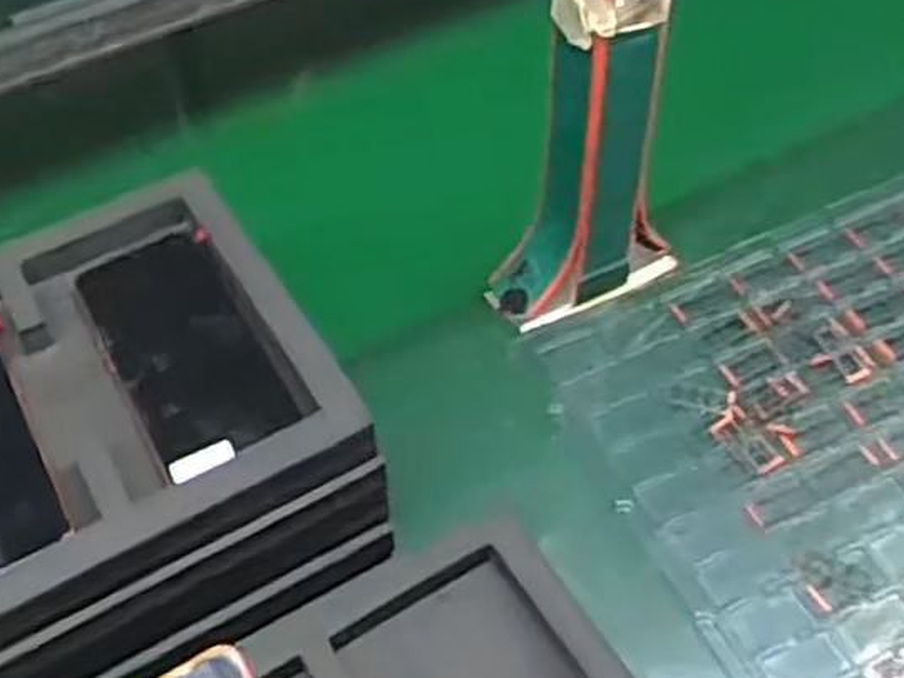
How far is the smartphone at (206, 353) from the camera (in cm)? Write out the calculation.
Edges: (142, 244), (246, 448)
Actual span parallel to the image plane ≈ 12.2 cm
Span in pixels = sqrt((246 - 142)^2 + (448 - 244)^2) = 229 px
Focal length ≈ 1120 px
Distance from the camera = focal length * actual span / span in pixels = 1120 * 12.2 / 229 = 59.7 cm
